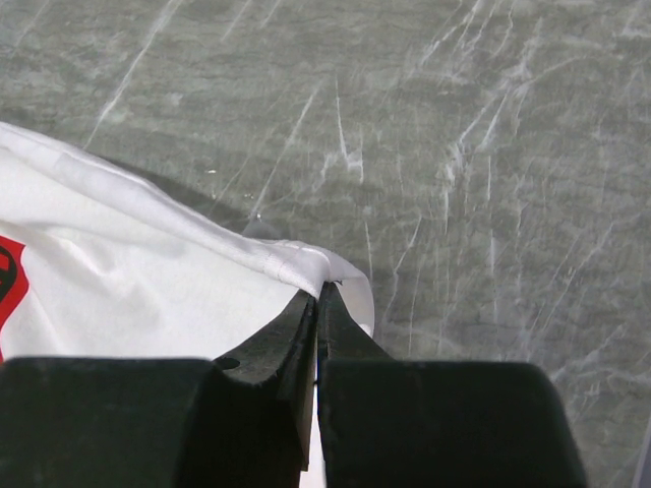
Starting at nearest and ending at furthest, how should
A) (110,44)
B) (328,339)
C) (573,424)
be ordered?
(328,339) < (573,424) < (110,44)

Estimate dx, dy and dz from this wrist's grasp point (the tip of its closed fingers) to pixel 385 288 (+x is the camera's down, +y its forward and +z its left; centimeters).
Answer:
(0.9, 9.0, -3.6)

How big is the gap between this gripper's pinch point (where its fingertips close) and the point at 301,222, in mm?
100

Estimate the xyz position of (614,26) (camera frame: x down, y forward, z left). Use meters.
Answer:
(-0.129, 0.238, -0.169)

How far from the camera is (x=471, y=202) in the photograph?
0.781 feet

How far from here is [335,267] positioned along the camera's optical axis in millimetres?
158

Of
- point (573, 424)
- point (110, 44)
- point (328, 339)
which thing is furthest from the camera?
point (110, 44)

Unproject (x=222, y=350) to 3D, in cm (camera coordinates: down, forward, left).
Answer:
(6.6, 24.1, 6.7)

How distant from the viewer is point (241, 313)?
240 millimetres

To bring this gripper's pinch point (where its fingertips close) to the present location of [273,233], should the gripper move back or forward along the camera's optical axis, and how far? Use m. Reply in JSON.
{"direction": "forward", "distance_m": 0.095}

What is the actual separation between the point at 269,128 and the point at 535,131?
0.16 metres

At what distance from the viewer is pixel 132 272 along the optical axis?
24.7cm

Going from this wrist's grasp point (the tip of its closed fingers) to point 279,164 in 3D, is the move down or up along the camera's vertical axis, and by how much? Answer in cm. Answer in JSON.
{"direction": "up", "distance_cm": 6.6}

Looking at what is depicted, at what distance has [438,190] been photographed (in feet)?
0.79

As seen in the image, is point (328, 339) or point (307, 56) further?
point (307, 56)

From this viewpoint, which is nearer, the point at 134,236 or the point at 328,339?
the point at 328,339

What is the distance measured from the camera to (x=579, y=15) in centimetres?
23.9

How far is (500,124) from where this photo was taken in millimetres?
239

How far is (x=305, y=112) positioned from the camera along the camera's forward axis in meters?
0.25

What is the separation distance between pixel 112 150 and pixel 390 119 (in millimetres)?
176

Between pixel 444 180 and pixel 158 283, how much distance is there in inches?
7.29

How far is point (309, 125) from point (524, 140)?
130mm

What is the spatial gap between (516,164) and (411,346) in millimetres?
125

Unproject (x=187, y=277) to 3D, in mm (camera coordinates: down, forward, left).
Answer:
(22, 244, 89)

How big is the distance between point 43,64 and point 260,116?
149 millimetres

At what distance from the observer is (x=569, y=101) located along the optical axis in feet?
0.78
